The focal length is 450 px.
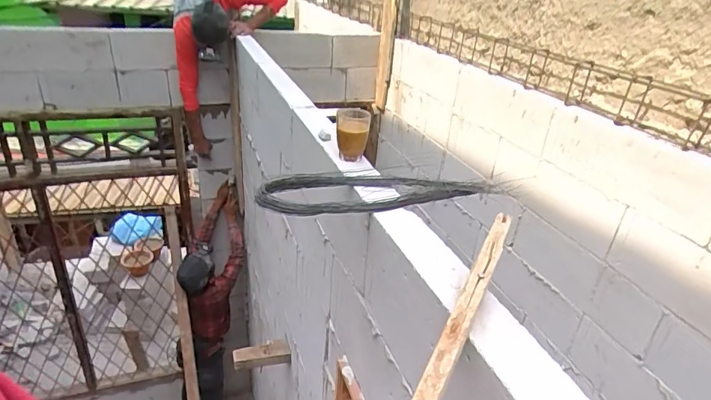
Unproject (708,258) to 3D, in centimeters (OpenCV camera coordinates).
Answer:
(87.1, 14.5, 112.1)

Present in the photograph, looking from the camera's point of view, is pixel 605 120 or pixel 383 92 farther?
pixel 383 92

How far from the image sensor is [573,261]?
4.974 feet

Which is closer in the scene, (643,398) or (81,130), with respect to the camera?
(643,398)

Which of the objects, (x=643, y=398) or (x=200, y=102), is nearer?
(x=643, y=398)

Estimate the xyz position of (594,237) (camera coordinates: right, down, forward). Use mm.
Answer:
(753, 119, 1429)

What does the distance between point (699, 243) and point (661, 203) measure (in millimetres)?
137

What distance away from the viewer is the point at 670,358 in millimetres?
1241

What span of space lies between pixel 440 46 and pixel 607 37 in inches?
36.80

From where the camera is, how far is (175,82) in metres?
2.335

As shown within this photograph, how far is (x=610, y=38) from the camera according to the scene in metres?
1.453

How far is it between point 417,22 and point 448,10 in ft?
0.618

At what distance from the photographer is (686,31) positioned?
4.113ft

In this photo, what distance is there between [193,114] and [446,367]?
90.58 inches

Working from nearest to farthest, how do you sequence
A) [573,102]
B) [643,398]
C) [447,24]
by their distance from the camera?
[643,398]
[573,102]
[447,24]

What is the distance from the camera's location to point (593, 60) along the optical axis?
1.514 m

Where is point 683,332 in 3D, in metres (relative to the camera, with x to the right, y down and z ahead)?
(0.869, 0.352, 1.202)

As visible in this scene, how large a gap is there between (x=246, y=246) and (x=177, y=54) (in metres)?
1.130

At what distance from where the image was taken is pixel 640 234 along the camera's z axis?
1.294 metres

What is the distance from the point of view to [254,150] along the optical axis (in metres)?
2.112

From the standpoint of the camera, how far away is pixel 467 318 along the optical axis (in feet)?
1.630

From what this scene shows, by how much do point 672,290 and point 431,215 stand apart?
1086 mm

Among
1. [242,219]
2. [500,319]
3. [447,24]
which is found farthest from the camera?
[242,219]
